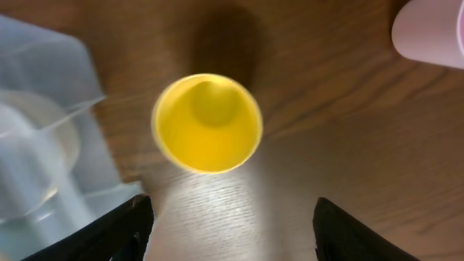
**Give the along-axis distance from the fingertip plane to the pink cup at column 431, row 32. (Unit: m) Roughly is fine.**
Depth-wise, along the approach, the pink cup at column 431, row 32 lies in front of the fingers by 0.12 metres.

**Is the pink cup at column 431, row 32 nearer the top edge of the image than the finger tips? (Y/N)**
Y.

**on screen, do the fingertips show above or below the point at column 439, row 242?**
The fingertips appear above the point at column 439, row 242 in the photo.

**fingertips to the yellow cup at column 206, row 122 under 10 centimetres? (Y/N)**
N

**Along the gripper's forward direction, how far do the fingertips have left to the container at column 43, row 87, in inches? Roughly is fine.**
Looking down the gripper's axis, the fingertips are behind the container at column 43, row 87 by 6 inches.

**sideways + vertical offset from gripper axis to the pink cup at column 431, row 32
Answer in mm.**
The alignment correction needed for the pink cup at column 431, row 32 in the gripper frame is 149 millimetres to the right and 64 millimetres up.

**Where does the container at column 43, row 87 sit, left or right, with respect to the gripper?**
To bring the tool in line with the container at column 43, row 87, nudge it left.

